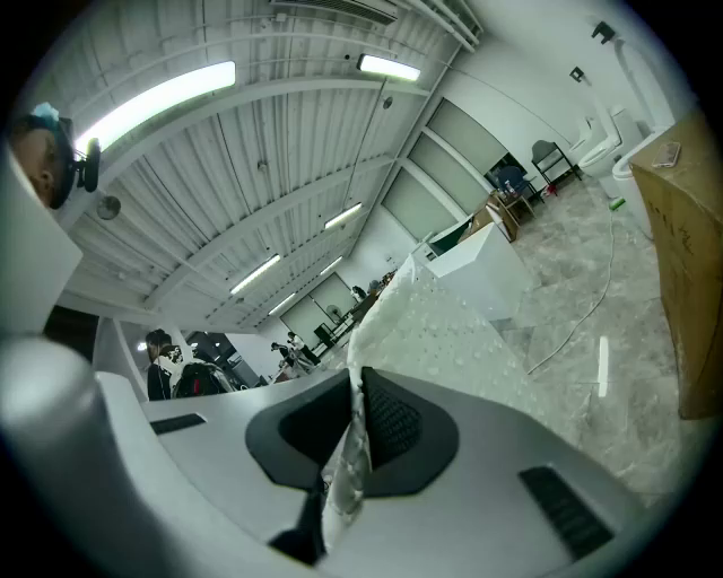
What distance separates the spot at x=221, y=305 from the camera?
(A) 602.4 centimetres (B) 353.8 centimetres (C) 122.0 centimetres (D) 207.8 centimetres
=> B
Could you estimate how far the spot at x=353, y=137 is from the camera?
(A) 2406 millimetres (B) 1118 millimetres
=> A
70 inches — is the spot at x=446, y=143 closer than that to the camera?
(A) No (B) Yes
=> A
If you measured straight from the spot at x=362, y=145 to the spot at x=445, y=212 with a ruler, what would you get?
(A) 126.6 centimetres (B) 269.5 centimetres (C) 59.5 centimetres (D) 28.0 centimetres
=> B
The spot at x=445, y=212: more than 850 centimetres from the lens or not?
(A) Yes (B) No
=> B
